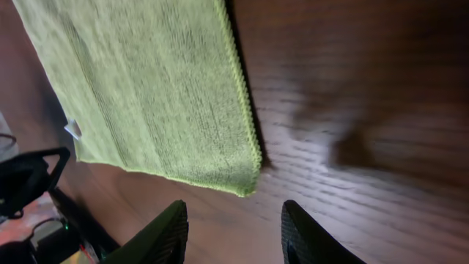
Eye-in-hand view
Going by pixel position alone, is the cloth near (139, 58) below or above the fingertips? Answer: above
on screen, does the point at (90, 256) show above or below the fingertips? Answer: below
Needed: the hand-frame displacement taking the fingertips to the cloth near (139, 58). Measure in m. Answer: left: 0.063 m, up: 0.049 m and forward: 0.092 m
